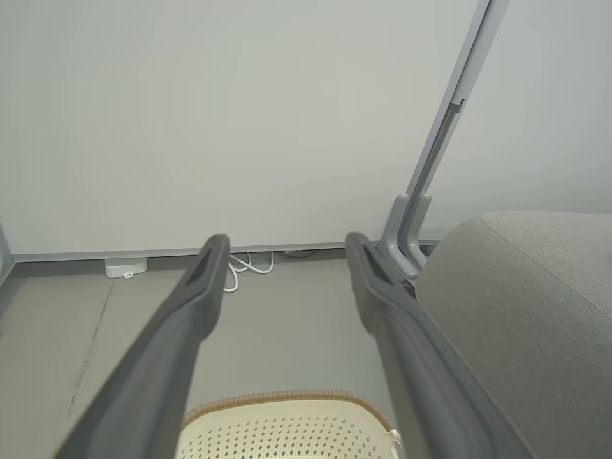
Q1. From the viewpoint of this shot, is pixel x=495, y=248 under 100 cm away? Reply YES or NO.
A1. YES

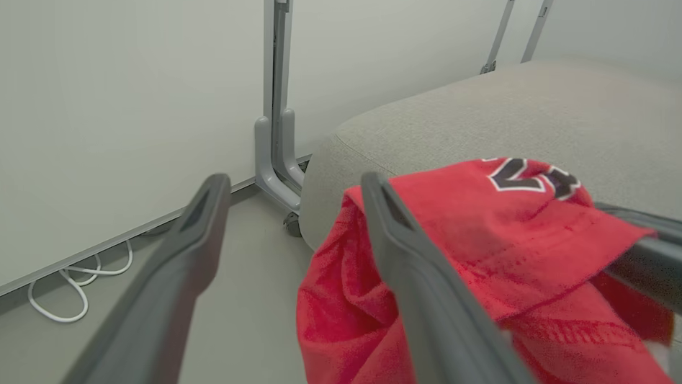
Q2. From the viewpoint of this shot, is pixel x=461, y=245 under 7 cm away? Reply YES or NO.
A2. NO

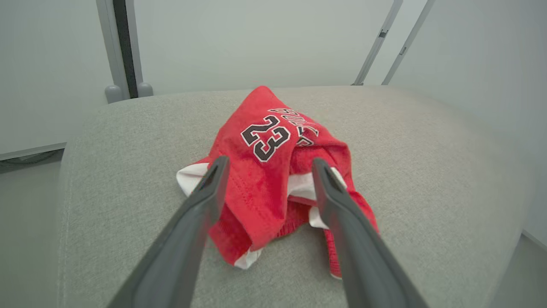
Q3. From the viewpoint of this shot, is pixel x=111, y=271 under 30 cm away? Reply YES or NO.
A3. YES

